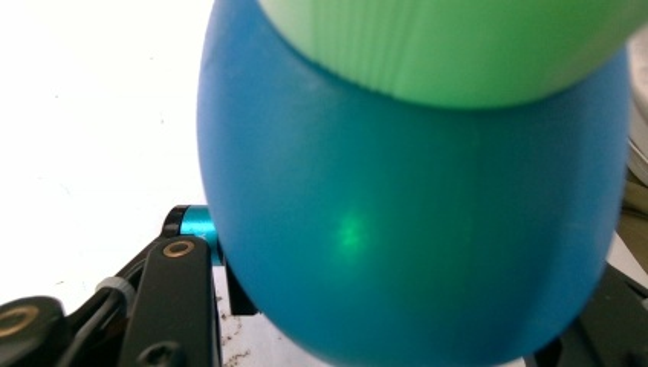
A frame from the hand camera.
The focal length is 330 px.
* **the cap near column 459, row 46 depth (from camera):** 49mm
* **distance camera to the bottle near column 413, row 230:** 55mm
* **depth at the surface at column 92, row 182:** 210mm
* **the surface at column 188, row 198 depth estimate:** 206mm
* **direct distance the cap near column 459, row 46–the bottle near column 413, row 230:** 29mm
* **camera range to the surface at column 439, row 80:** 52mm
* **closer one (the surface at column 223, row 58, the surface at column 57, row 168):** the surface at column 223, row 58
